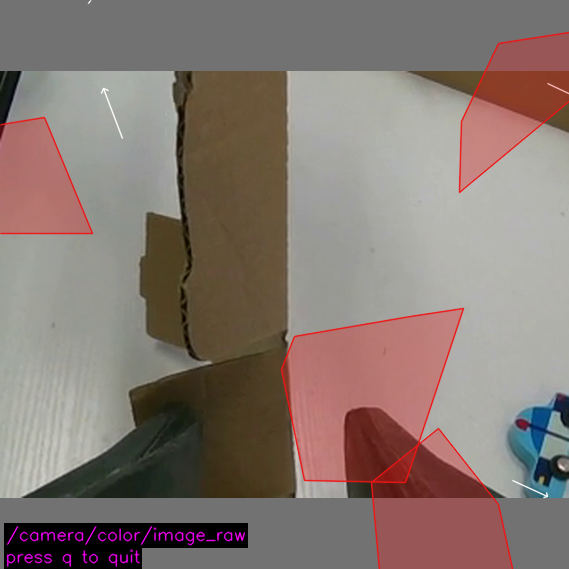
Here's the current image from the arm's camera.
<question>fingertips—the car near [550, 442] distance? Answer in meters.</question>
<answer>0.322 m.</answer>
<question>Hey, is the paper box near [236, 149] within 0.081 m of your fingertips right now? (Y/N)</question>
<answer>Y.</answer>
